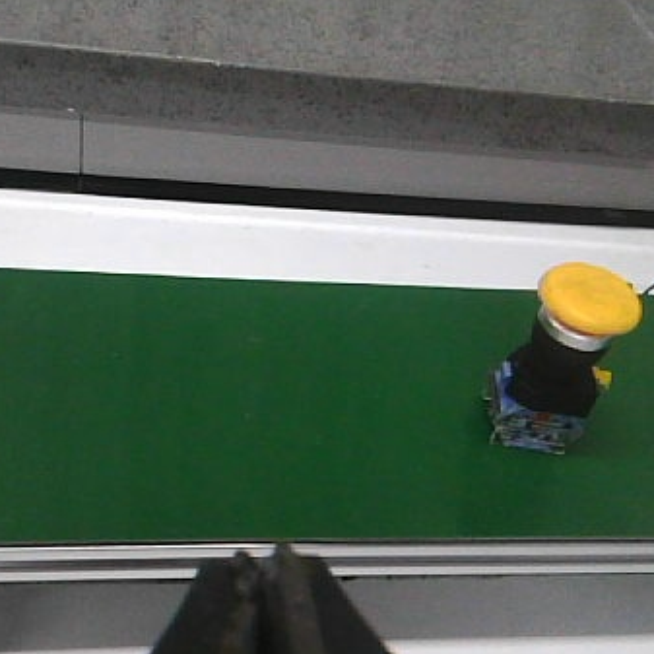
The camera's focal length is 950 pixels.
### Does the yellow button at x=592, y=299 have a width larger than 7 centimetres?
No

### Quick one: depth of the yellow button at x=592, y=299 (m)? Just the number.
0.348

